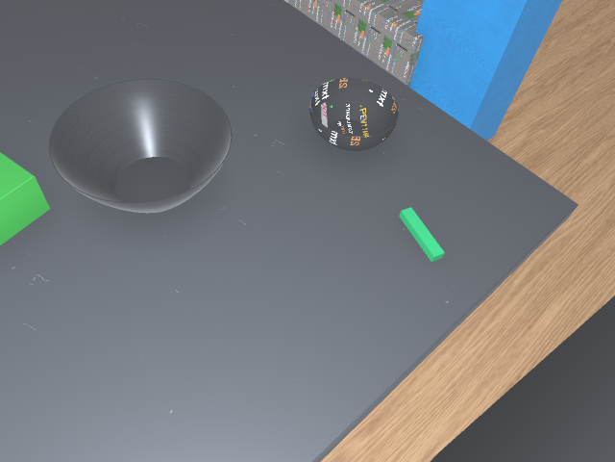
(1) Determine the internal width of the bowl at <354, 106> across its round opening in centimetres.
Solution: 9.9
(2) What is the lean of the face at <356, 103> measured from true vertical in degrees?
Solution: 41
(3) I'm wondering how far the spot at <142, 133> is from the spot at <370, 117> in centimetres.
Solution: 26.6
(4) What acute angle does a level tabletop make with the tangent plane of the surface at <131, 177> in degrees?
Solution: 0
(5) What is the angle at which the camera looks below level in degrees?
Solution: 53
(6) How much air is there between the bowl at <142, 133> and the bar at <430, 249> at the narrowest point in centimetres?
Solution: 19.0
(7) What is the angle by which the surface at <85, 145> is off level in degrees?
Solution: 57
